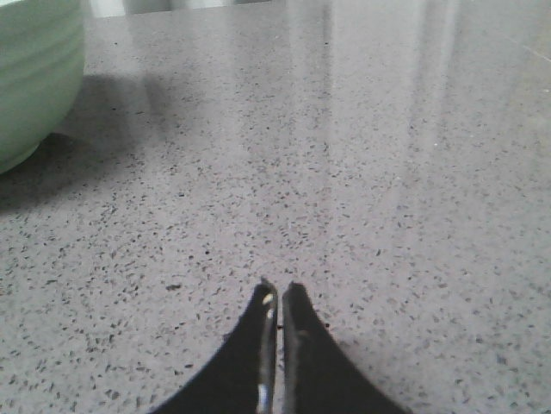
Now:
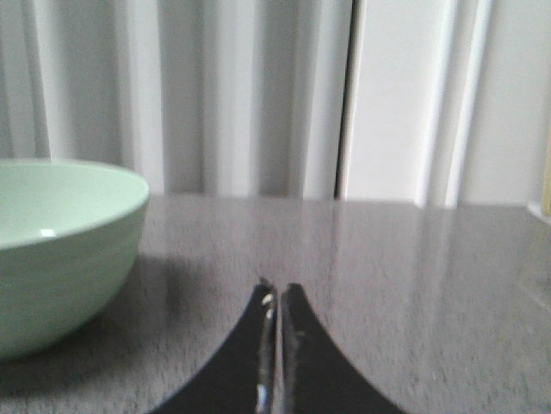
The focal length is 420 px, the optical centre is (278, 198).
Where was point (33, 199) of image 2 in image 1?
out of view
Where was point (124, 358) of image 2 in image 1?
[97, 168]
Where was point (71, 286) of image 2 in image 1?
out of view
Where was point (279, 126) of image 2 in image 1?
out of view
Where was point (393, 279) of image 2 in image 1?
[393, 63]
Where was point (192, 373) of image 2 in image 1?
[172, 173]
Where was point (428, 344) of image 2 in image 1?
[431, 118]
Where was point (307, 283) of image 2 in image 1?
[295, 79]
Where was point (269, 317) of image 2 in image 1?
on the gripper
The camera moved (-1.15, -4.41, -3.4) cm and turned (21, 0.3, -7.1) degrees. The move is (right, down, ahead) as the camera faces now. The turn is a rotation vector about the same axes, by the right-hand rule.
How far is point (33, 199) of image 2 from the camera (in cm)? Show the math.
Match in image 1: out of view, so can't triangulate
Depth ≈ 37.1 cm
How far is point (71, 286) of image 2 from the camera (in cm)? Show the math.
Match in image 1: out of view, so can't triangulate
Depth ≈ 24.3 cm
